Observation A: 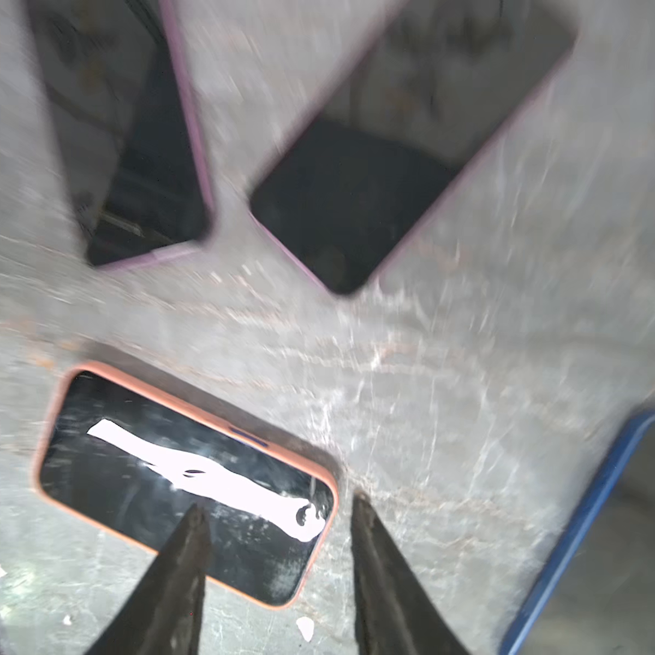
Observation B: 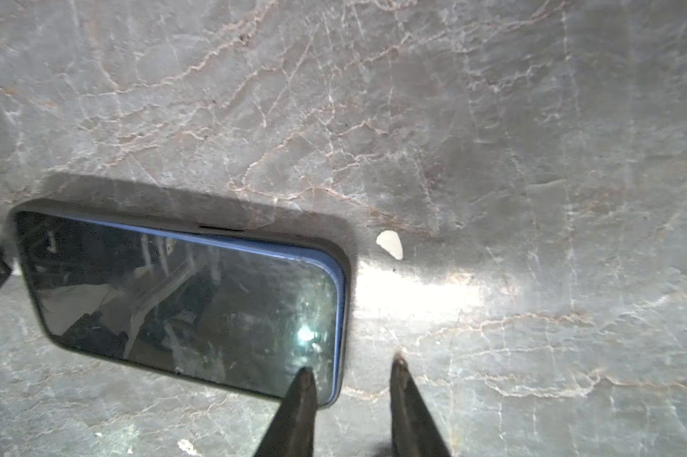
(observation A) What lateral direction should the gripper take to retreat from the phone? Left
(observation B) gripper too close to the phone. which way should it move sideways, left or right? Right
